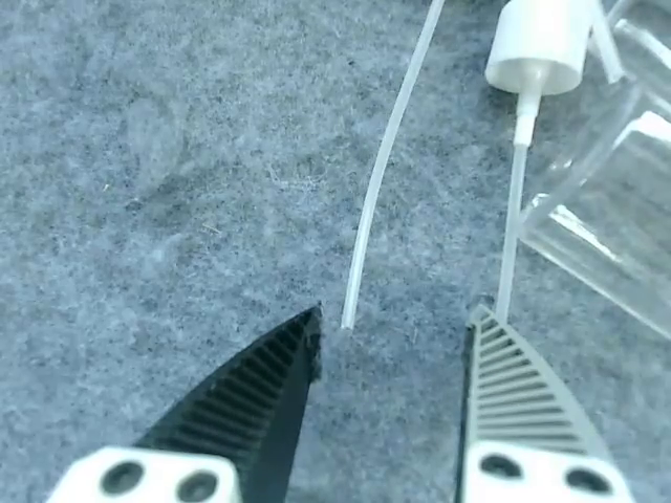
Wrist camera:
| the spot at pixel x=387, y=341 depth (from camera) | 14.8 centimetres |
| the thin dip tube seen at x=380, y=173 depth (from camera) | 15.2 centimetres |
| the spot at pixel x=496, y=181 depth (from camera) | 14.9 centimetres |
